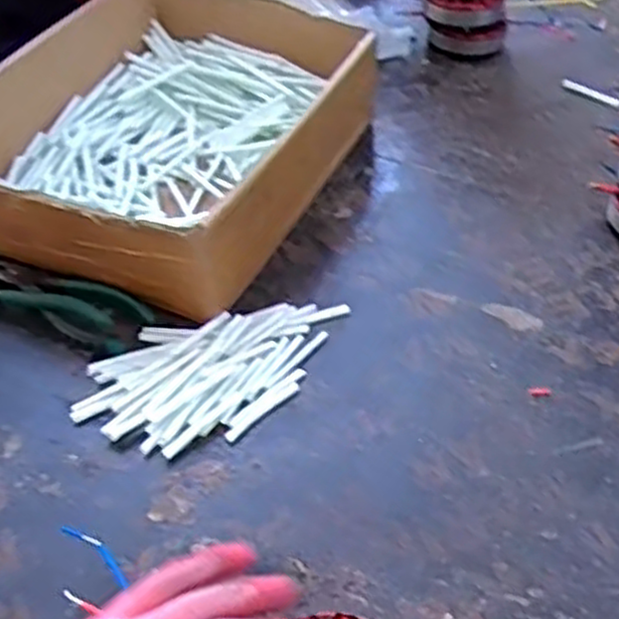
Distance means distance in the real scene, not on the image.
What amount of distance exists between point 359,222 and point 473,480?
0.272m

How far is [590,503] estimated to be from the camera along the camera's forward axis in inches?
18.10

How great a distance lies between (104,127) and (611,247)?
444 mm

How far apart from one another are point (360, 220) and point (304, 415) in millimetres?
217

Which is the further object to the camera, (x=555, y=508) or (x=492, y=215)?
(x=492, y=215)

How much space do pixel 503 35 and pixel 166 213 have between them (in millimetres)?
431

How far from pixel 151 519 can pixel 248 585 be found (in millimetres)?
138

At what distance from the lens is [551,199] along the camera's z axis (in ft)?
2.254

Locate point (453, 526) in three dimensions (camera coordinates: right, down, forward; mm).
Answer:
(89, 134, 457)

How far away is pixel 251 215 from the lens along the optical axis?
57.4 cm

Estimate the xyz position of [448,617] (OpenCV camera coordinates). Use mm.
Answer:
(79, 175, 413)

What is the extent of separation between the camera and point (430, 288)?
0.607 meters

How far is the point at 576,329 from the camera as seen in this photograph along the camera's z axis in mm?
569

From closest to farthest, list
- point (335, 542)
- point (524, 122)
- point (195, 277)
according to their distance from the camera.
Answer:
point (335, 542), point (195, 277), point (524, 122)

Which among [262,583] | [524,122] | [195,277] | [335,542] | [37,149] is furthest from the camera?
[524,122]

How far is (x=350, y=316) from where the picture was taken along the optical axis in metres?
0.588

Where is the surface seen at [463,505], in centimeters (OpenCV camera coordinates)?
(9.7, 12.4, 46.6)

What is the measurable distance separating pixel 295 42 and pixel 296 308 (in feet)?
0.997

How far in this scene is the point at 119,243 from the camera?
55.5 centimetres

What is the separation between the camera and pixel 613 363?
54.4cm

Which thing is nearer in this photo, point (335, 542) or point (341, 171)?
point (335, 542)

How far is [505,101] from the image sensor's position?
797mm
